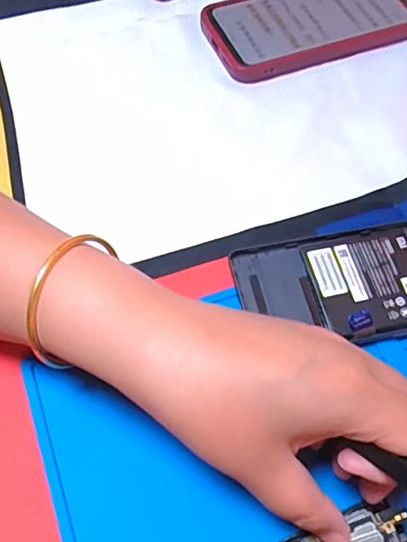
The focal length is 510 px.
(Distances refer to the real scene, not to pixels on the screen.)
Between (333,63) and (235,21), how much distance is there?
0.265 ft

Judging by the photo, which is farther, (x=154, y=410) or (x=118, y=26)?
(x=118, y=26)

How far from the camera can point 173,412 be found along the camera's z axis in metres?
0.201

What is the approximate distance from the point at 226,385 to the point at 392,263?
156 mm

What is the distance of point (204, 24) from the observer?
39.6cm

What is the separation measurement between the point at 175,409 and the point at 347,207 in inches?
7.67

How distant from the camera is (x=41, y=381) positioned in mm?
269

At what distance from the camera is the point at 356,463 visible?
0.215 m

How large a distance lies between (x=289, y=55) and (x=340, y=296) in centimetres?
19.4

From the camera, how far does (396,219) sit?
1.054ft

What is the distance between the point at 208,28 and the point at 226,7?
24 millimetres

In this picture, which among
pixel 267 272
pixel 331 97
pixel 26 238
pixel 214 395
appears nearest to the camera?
pixel 214 395

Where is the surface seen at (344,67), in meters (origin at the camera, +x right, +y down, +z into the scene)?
(0.106, -0.154, 0.393)

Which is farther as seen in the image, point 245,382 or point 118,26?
point 118,26

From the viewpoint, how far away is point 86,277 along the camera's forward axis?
8.53 inches

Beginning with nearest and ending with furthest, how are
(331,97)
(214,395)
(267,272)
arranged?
(214,395), (267,272), (331,97)

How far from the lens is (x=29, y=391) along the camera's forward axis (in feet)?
0.878

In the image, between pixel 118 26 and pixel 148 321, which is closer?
pixel 148 321

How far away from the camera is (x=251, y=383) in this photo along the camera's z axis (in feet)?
0.648

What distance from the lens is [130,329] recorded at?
20.1 cm

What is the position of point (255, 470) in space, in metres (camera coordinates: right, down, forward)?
(0.021, 0.080, 0.205)

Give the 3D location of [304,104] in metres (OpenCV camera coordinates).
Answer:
(0.073, -0.121, 0.376)

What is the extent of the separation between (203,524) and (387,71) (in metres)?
0.340
